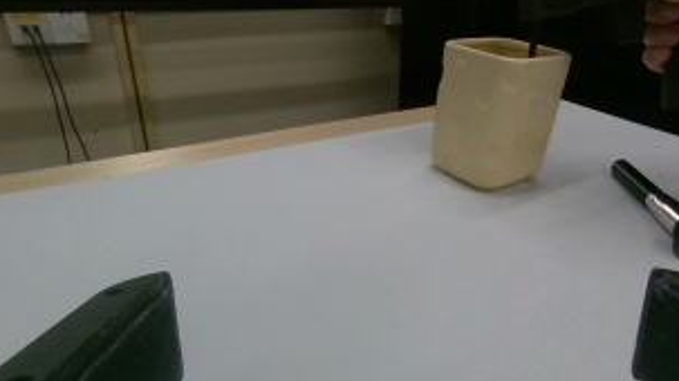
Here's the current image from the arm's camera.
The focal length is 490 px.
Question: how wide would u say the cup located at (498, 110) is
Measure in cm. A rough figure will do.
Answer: 10 centimeters.

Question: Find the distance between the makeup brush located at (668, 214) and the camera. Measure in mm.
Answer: 373 millimeters.

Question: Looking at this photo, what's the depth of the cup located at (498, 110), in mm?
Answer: 373 millimeters.

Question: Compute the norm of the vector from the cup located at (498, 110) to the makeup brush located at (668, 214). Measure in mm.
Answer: 154 millimeters.

